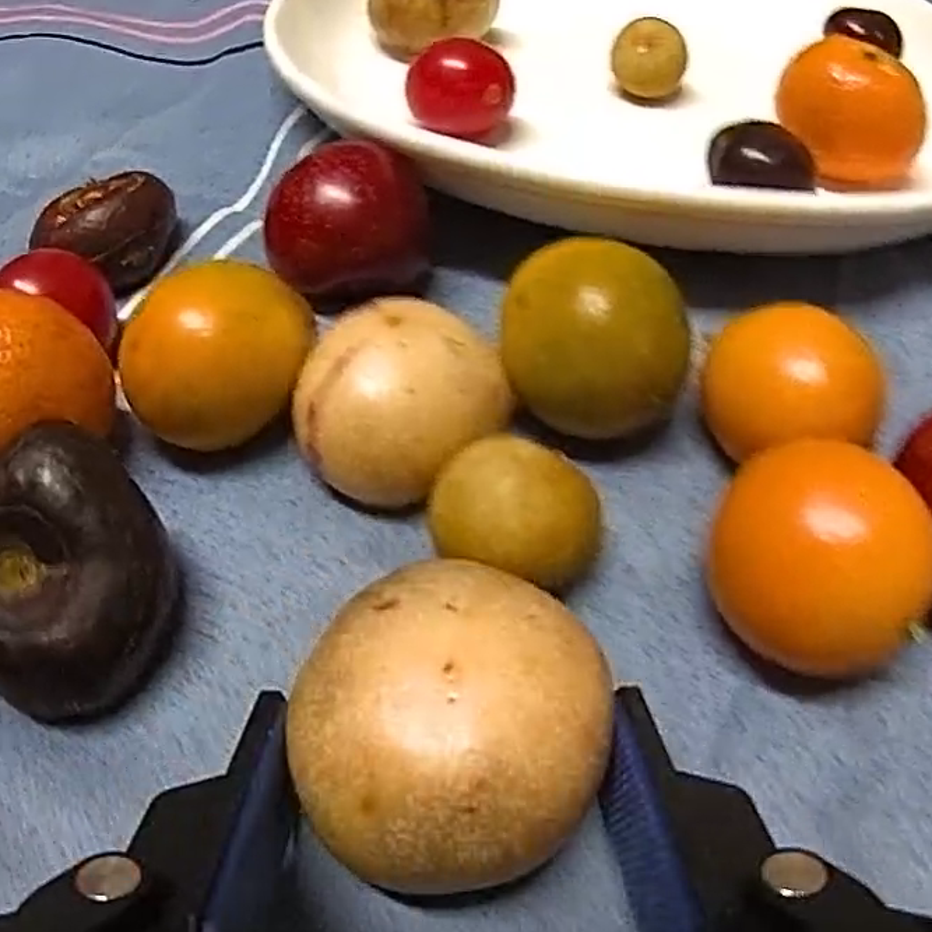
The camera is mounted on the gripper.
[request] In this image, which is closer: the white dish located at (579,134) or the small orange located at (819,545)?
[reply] The nearer one is the small orange.
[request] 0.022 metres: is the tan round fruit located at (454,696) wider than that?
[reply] Yes.
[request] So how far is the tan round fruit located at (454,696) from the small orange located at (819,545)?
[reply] Straight line: 0.061 metres.
